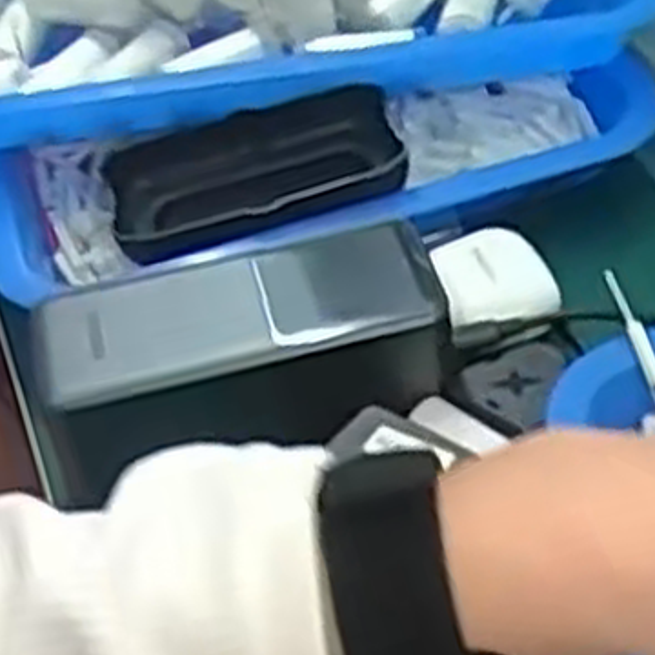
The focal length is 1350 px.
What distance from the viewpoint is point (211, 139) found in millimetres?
522

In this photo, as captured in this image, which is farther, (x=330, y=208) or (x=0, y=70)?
(x=0, y=70)

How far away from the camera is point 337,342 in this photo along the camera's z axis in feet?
1.368

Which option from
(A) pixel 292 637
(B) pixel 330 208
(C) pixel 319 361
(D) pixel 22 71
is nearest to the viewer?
(A) pixel 292 637

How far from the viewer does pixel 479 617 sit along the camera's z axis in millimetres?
240

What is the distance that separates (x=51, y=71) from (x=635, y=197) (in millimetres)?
234

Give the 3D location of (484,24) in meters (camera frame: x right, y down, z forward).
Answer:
(0.061, -0.117, 0.520)

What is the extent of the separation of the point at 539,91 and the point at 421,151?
64 millimetres

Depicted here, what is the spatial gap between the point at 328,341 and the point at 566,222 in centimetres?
14.0

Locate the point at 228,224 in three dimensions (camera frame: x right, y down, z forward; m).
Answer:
(-0.035, -0.036, 0.477)

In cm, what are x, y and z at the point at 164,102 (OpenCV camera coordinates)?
(-6.2, -8.6, 52.0)

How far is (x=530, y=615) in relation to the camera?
0.789ft

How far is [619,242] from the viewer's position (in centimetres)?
51.7

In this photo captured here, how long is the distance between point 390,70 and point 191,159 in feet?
0.274

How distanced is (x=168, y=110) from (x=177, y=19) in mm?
50

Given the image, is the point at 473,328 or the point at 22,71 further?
the point at 22,71

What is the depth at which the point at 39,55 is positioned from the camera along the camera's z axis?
21.72 inches

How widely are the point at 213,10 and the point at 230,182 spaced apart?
0.078 metres

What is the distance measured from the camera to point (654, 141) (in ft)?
1.674

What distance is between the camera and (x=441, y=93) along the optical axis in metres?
0.546

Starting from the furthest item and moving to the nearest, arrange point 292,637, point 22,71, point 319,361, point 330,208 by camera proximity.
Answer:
point 22,71, point 330,208, point 319,361, point 292,637

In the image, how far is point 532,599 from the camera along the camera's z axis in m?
0.240
